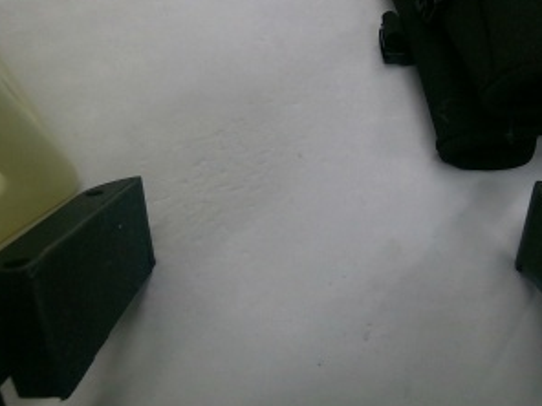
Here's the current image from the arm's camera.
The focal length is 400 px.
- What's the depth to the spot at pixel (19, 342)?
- 0.063 m
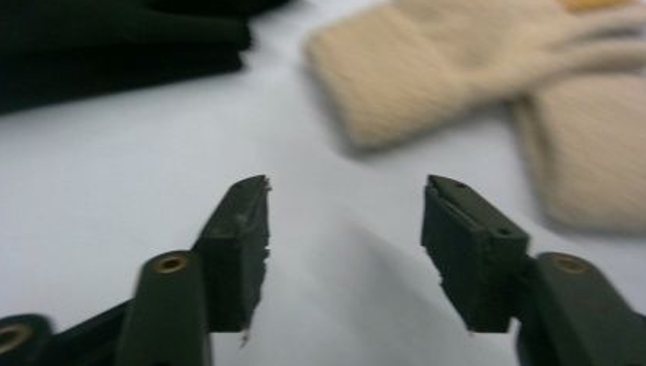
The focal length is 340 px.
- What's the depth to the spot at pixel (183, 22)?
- 0.162 m
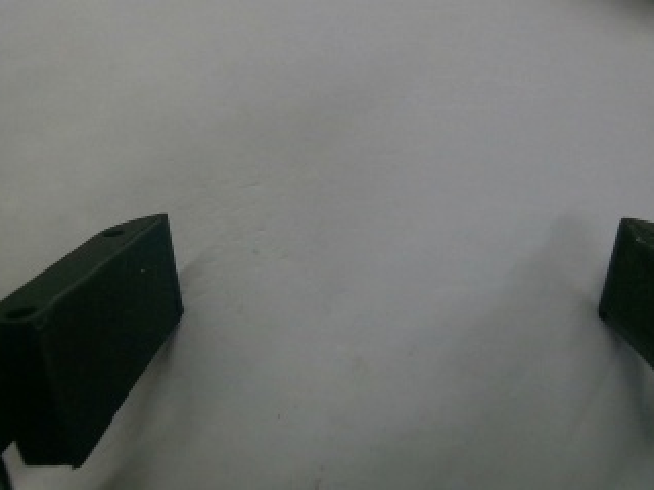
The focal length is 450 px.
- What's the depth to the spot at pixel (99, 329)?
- 0.067 m
